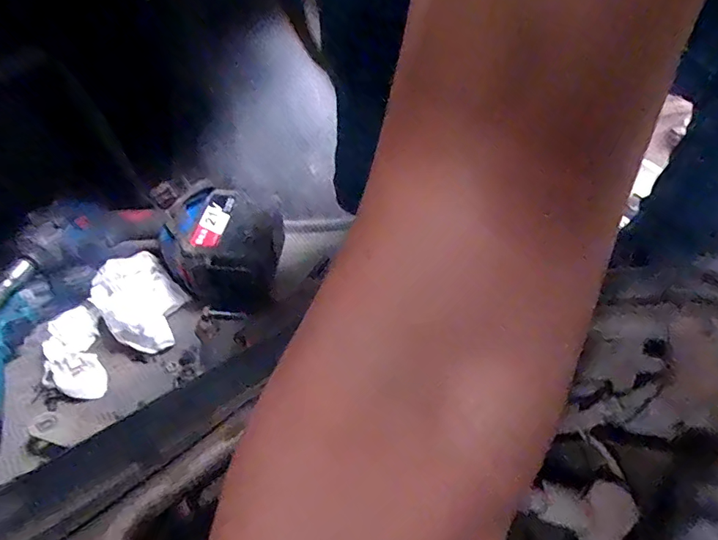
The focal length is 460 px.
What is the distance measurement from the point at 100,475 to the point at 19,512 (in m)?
0.029

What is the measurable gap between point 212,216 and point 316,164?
5.88 inches

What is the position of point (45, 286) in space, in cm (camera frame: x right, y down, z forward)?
(-32.6, 1.7, 48.2)

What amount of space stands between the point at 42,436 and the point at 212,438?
0.951 ft

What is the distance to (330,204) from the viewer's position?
58.4 centimetres

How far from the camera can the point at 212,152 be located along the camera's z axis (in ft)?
1.906

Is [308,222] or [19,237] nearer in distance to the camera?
[19,237]

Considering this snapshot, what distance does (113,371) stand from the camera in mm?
466

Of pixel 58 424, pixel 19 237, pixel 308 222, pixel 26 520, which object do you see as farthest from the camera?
pixel 308 222

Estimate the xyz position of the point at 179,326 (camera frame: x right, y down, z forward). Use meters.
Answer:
(-0.191, 0.060, 0.492)

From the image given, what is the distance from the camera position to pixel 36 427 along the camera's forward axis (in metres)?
0.399

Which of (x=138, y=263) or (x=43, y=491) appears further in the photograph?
(x=138, y=263)

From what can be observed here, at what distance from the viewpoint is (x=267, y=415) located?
0.533ft

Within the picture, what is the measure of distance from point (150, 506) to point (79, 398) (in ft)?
1.039

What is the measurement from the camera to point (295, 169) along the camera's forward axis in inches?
22.21

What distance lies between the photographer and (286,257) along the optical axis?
55.0 centimetres

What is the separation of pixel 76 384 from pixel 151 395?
0.227 ft

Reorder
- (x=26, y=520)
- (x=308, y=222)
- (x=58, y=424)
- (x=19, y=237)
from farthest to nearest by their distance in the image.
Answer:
(x=308, y=222) → (x=19, y=237) → (x=58, y=424) → (x=26, y=520)

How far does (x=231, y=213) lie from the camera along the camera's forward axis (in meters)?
0.498

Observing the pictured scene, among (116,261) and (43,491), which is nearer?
(43,491)

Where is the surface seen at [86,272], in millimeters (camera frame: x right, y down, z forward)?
(-294, 3, 500)

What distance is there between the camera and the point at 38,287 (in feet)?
1.561

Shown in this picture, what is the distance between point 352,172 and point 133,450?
0.296 m
